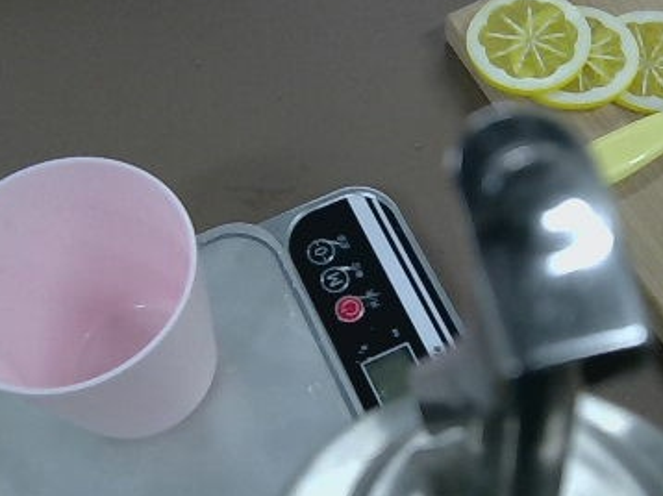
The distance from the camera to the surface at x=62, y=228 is 29 centimeters.
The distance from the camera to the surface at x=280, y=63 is 43 centimeters.
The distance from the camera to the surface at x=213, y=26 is 45 centimeters.
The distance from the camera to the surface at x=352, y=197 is 37 centimeters.
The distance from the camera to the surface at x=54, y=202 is 28 centimeters.
